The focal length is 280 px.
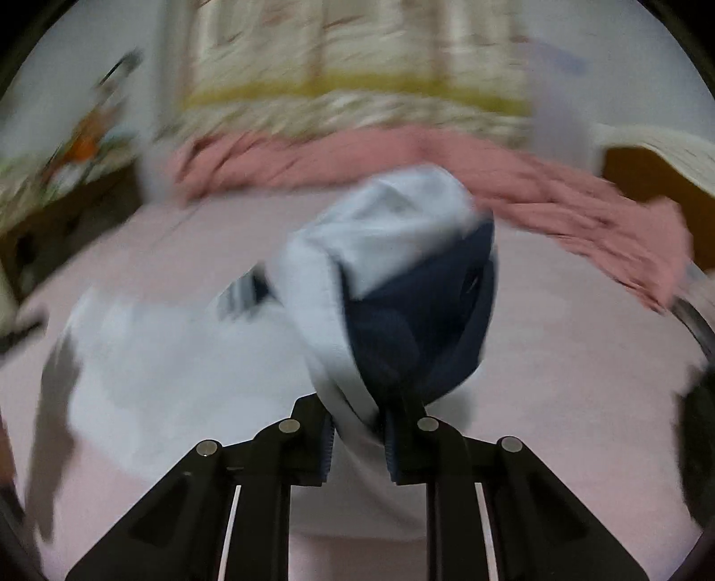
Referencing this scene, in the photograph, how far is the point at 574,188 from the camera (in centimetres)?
50.3

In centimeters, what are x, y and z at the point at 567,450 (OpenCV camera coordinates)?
(17.2, 12.2, 15.0)

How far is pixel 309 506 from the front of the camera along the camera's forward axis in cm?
13.8

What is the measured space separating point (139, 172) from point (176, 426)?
5.087 ft

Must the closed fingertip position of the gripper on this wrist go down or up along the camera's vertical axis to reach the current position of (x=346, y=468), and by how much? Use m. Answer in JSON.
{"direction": "down", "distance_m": 0.074}

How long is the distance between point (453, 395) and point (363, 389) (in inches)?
6.36

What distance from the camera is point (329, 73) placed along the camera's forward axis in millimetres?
753

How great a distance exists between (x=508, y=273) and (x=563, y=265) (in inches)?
6.30

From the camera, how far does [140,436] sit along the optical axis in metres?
0.157

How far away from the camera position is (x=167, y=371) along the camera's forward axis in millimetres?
220

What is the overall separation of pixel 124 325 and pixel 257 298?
0.197 m

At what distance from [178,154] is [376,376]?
36.14 inches

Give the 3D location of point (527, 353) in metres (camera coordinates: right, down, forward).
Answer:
(0.183, 0.055, 0.250)

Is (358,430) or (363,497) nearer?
(358,430)

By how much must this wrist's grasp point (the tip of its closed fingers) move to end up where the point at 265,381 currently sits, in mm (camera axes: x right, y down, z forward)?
(-80, 33, 94)

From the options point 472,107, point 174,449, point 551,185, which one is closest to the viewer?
point 174,449

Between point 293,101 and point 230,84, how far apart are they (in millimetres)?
280

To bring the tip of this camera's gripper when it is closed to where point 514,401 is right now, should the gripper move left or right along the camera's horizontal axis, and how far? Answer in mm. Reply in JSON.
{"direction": "right", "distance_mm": 138}

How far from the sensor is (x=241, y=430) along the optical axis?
0.598ft

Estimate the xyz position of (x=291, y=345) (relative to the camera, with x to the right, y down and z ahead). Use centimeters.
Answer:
(-6.4, 4.3, 26.1)

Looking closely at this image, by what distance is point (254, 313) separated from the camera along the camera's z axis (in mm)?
297

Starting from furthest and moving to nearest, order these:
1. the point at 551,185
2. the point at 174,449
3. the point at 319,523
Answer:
the point at 551,185, the point at 174,449, the point at 319,523

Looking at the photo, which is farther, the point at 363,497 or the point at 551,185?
the point at 551,185

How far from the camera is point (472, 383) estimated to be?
0.223m

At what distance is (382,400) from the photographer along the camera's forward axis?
0.090 meters

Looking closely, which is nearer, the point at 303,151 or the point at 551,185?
the point at 551,185

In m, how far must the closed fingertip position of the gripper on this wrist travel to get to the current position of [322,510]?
0.098
